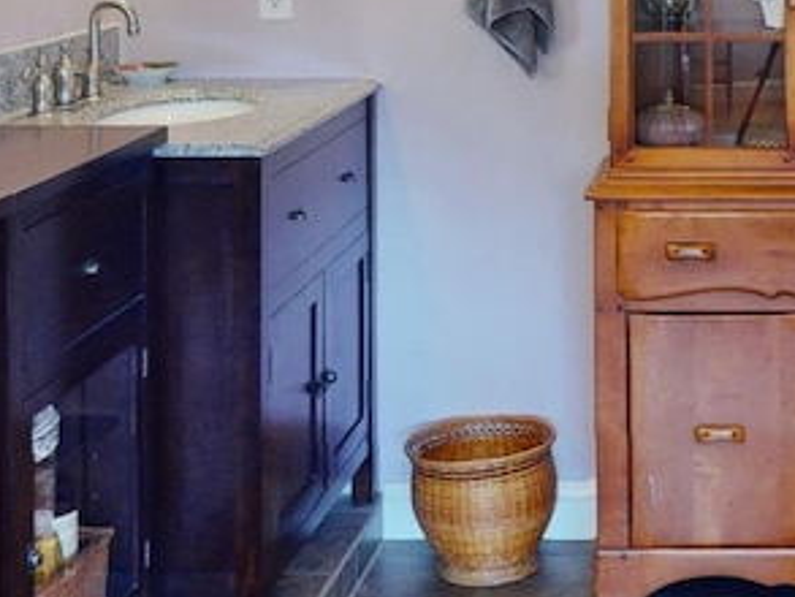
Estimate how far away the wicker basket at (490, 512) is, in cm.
409.0
